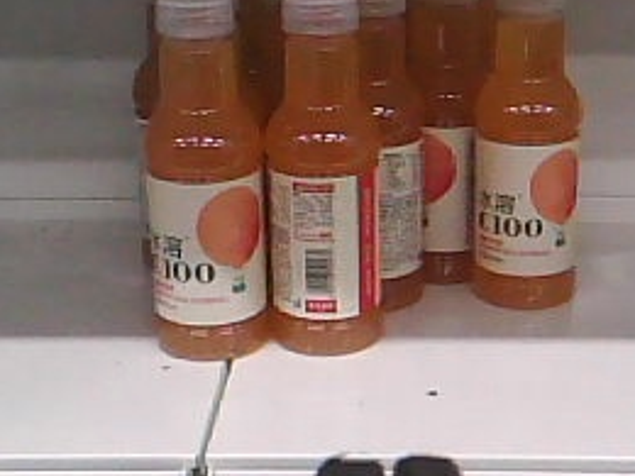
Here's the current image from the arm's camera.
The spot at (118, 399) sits 63.5 cm from the camera.
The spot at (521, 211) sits 70.7 cm from the camera.
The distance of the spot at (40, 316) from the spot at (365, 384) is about 21.6 cm.
